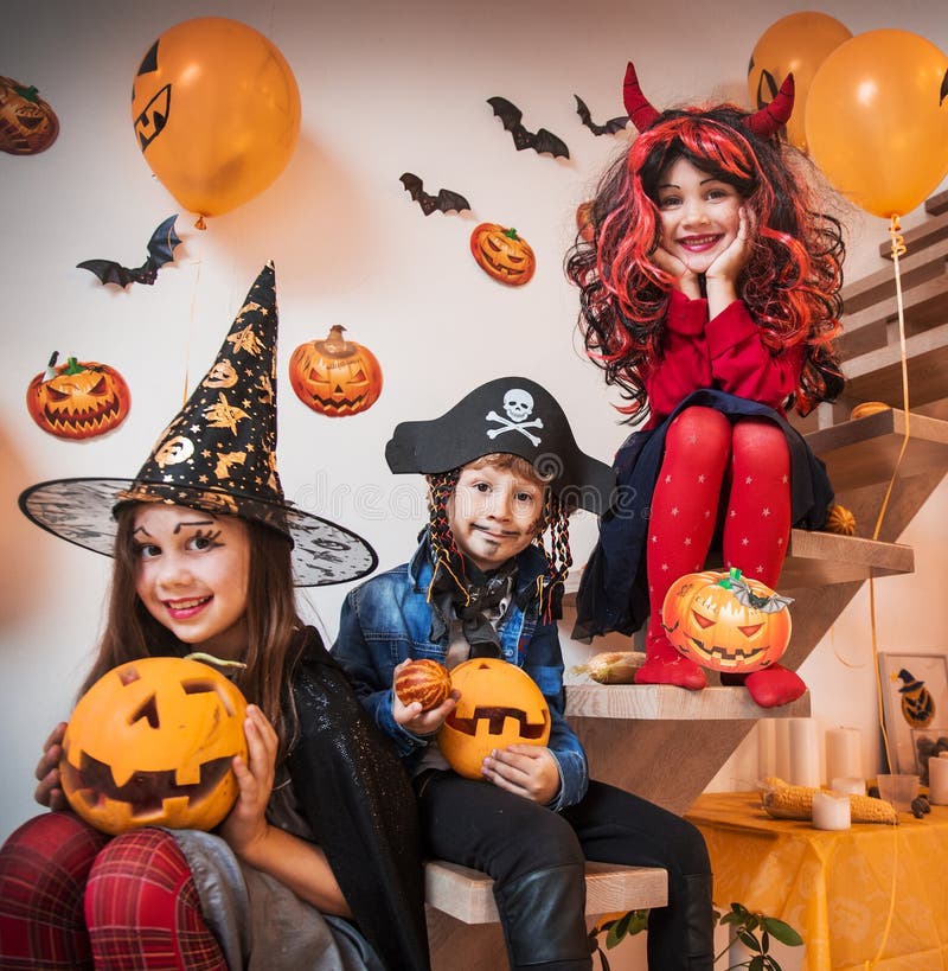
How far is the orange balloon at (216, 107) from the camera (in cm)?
147.8
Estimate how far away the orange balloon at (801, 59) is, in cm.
209.0
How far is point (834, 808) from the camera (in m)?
1.734
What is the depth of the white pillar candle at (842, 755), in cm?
216.8
